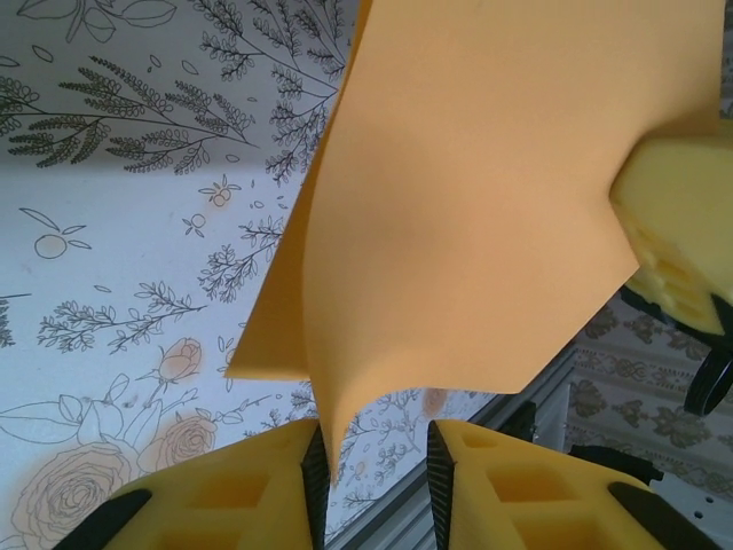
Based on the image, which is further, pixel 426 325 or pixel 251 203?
pixel 251 203

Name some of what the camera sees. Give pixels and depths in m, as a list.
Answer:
- paper [458,194]: 0.082 m

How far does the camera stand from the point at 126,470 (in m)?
0.172

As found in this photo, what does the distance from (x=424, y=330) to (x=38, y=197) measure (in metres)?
0.128

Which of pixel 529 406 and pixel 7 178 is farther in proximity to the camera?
pixel 529 406

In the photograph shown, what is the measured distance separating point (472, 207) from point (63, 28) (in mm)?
140

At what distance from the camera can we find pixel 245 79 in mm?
188

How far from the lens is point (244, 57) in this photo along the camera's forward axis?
18.6 cm

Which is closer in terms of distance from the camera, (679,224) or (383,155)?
(383,155)

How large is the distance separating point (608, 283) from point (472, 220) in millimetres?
55

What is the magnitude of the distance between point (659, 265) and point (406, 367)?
0.071 meters

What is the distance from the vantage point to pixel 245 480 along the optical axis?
0.229 ft

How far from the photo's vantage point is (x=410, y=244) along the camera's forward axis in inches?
3.24

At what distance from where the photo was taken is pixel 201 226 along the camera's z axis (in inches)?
7.16

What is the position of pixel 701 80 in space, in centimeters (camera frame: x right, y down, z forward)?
(7.4, -4.4, 9.9)

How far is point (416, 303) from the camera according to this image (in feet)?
0.293

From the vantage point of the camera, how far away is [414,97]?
70 millimetres

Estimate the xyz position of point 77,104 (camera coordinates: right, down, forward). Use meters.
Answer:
(-0.094, -0.055, 0.142)
